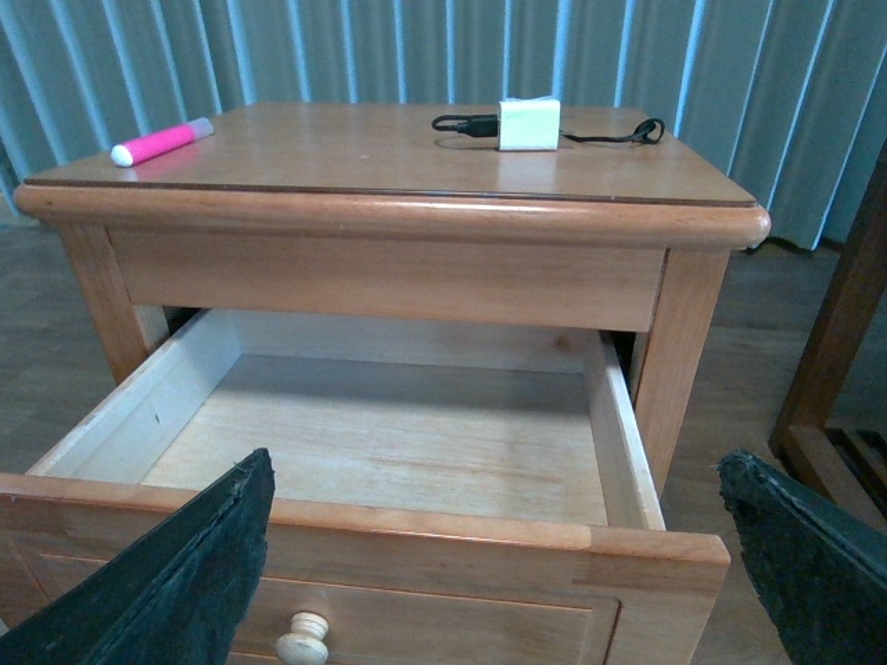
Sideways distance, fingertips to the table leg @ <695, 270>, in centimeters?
Right by 15.1 centimeters.
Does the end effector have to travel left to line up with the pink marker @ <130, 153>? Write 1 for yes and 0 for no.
1
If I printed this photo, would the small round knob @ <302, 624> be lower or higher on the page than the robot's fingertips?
Lower.
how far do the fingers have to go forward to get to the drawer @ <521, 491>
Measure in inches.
8.4 inches.
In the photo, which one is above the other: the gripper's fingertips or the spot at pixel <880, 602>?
The gripper's fingertips.
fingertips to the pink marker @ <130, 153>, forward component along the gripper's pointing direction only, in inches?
13.5 inches.
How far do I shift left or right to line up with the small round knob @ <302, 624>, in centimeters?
Left by 7.8 centimeters.
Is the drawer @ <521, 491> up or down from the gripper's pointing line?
Down.
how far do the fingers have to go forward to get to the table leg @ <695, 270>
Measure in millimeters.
250 millimeters.
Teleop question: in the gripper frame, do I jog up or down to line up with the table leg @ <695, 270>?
Down.
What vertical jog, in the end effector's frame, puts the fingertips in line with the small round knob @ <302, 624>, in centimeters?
Down by 18.7 centimeters.
